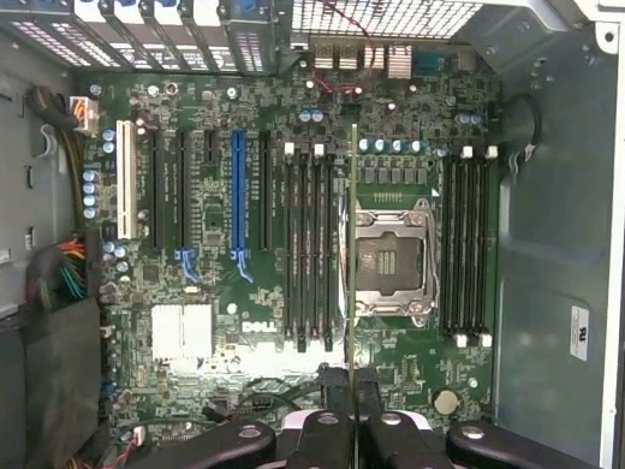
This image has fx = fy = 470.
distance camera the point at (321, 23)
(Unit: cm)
The point at (321, 23) sits about 30.8 centimetres away.
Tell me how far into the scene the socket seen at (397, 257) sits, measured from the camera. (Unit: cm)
The depth is 37.3 centimetres.
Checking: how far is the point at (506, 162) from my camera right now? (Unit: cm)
Roughly 36.7 centimetres.
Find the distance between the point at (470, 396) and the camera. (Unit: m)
It's about 0.387 metres away.
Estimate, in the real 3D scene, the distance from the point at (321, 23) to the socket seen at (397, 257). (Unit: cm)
roughly 18.0 centimetres
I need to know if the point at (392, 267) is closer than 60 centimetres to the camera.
yes
